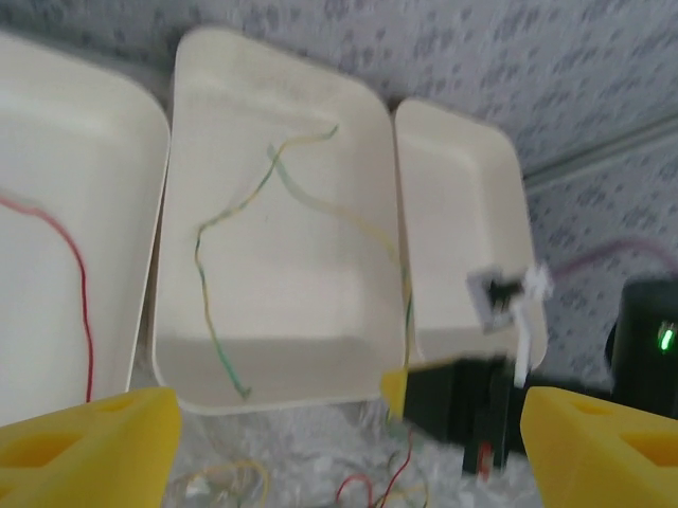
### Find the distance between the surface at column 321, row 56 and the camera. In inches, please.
The depth is 18.3in.

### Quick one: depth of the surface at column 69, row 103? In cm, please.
The surface at column 69, row 103 sits about 37.2cm away.

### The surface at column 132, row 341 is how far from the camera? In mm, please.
I'd estimate 314mm.

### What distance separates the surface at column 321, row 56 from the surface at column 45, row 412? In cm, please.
It's about 43.1cm.

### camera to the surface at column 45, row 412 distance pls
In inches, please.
Looks like 12.9in.

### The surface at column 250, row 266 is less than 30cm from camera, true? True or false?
False.

